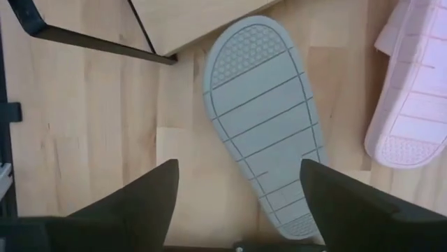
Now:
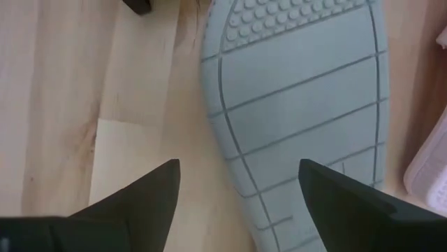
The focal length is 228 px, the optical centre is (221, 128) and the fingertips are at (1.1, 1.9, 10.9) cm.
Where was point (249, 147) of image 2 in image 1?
[233, 134]
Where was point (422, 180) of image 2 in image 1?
[372, 142]
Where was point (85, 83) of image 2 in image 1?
[147, 107]
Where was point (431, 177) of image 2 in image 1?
[376, 139]
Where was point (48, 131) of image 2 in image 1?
[130, 136]
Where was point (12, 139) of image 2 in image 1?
[113, 143]
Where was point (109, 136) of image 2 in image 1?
[163, 137]
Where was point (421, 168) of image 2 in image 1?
[371, 134]
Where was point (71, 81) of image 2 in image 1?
[139, 107]
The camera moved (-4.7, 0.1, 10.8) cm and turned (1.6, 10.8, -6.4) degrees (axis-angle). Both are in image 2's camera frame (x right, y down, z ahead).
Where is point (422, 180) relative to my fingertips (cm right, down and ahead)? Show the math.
In image 1: (372, 142)
Lens distortion: small
With the camera's turn undone = (372, 142) rotated by (-1.6, -10.8, 6.4) degrees = (314, 160)
Shift in x = 314 - 422 = -108 px
Pixels from centre = 314 - 221 = 93 px
Depth = (focal length * move right - pixels from centre * move ahead) / shift = (228 * (-4.7) - 93 * 10.8) / (-108) = (-1071.6 - 1004.4) / (-108) = -2076 / (-108) = 19.2 cm
Right of the camera ~ 17.2 cm
Down from the camera ~ 4.4 cm
Offset = (right, down, depth) - fingertips = (17.2, 4.4, 19.2) - (1.1, 1.9, 10.9) = (16.1, 2.5, 8.3) cm
Is that point where the fingertips would close? no
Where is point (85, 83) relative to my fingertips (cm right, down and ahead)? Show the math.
In image 1: (147, 107)
Lens distortion: small
With the camera's turn undone = (147, 107) rotated by (-1.6, -10.8, 6.4) degrees = (99, 101)
Shift in y = 101 - 83 = 18 px
Pixels from centre = 101 - 128 = -27 px
Depth = (focal length * move down - pixels from centre * move ahead) / shift = (228 * 0.1 - (-27) * 10.8) / 18 = (22.8 - (-291.6)) / 18 = 314.4 / 18 = 17.5 cm
Right of the camera ~ -10.6 cm
Down from the camera ~ -3.4 cm
Offset = (right, down, depth) - fingertips = (-10.6, -3.4, 17.5) - (1.1, 1.9, 10.9) = (-11.7, -5.3, 6.6) cm
Is that point where the fingertips would close? no
